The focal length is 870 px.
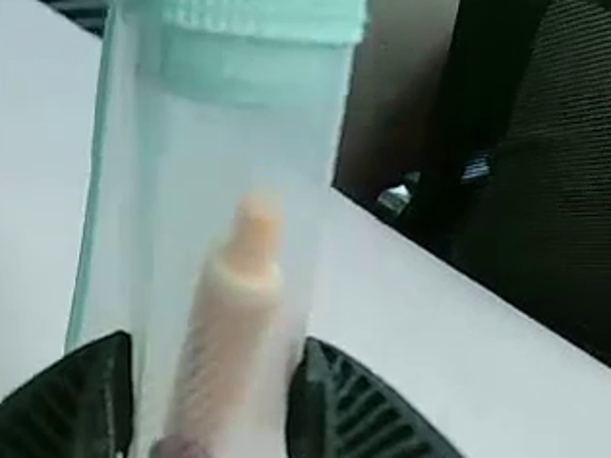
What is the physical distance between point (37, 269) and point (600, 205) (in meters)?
0.41

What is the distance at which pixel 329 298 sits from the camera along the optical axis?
491 millimetres

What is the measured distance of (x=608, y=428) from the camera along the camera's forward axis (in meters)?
0.47

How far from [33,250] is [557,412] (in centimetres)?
28.6

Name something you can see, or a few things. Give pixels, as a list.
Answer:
- pale pen (232, 315)

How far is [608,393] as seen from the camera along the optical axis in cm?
49.8

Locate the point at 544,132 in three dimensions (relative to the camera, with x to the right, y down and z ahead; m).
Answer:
(0.173, -0.071, 0.651)

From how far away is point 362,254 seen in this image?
541 millimetres

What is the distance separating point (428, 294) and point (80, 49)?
0.34 metres

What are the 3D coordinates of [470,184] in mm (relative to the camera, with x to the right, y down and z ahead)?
(136, -37, 730)

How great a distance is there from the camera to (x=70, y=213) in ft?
1.57

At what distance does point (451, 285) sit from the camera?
0.55m

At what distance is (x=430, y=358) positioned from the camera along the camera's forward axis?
18.60 inches

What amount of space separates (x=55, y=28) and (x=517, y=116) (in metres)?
0.37

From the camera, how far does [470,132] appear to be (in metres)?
0.71
